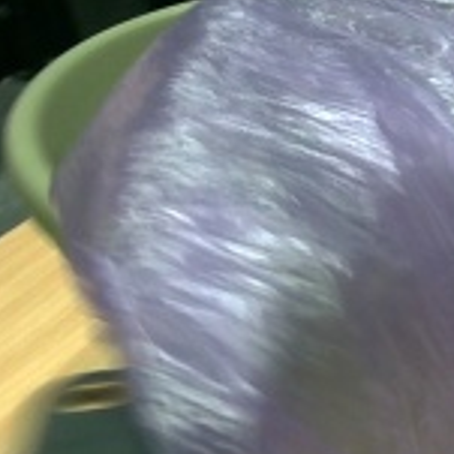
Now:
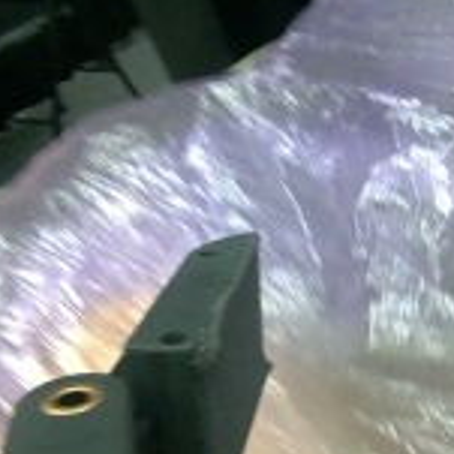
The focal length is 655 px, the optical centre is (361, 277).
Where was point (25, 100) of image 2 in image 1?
out of view
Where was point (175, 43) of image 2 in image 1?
hidden
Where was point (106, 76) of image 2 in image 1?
hidden
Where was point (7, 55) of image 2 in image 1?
out of view
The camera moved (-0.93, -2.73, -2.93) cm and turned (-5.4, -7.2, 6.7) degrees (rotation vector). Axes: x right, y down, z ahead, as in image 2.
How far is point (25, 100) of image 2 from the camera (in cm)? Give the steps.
In image 1: out of view, so can't triangulate
Depth ~ 223.6 cm
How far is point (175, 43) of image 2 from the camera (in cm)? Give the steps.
In image 1: hidden, so can't triangulate
Depth ~ 152.3 cm
